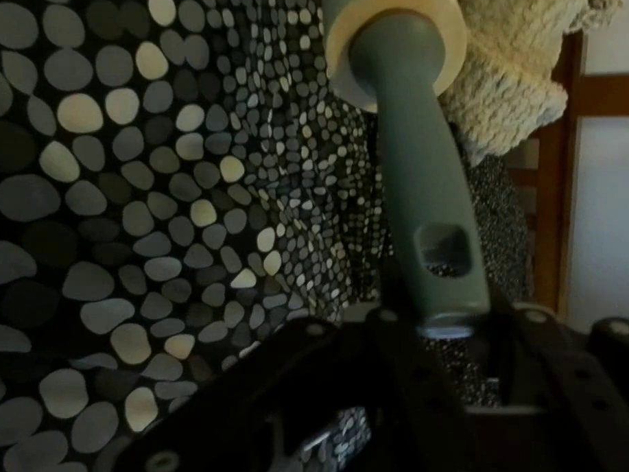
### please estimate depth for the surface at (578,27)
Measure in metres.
0.650

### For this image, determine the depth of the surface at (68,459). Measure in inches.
11.7

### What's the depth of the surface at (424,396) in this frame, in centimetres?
8.9

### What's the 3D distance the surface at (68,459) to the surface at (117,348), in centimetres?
6.6

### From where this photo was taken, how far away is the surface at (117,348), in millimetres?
316

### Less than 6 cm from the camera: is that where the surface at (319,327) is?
no

